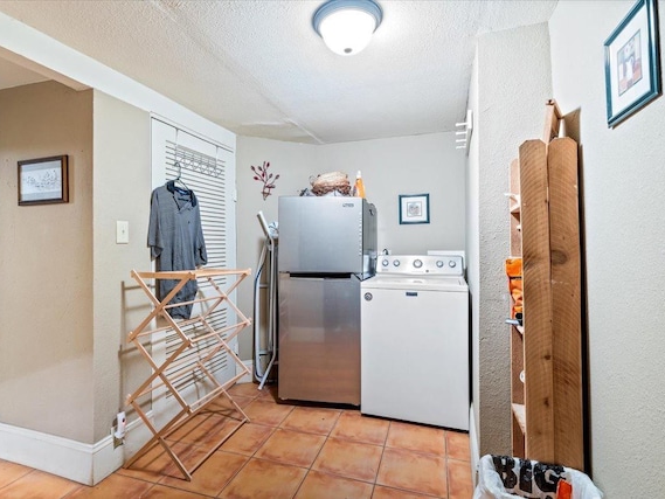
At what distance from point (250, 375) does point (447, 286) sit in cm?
181

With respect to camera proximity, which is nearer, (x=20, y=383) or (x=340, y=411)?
(x=20, y=383)

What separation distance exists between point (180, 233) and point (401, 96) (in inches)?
65.7

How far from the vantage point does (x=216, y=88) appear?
2.06 meters

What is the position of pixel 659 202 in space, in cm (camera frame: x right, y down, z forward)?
(65, -9, 72)

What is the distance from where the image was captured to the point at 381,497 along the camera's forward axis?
1593 mm

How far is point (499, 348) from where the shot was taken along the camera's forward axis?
1544mm

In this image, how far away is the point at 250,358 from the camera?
295 centimetres

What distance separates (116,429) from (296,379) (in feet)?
3.75

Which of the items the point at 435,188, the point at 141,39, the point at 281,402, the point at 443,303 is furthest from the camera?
the point at 435,188

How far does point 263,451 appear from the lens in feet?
6.33

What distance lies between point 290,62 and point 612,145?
4.81 ft

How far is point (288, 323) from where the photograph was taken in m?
2.52

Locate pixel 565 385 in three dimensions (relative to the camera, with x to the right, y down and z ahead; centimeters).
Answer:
(70, 41, 108)

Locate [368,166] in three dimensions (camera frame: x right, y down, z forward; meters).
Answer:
(0.33, -0.76, 3.18)

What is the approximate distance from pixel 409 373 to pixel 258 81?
79.2 inches

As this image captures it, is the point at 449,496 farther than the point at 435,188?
No

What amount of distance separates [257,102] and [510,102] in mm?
1518

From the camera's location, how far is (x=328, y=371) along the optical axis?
2462 millimetres

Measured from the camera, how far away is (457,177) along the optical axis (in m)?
2.97

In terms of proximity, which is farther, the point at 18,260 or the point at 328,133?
the point at 328,133

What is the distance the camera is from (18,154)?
71.1 inches

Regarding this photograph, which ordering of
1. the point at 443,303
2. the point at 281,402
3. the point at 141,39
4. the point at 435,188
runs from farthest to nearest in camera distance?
the point at 435,188
the point at 281,402
the point at 443,303
the point at 141,39
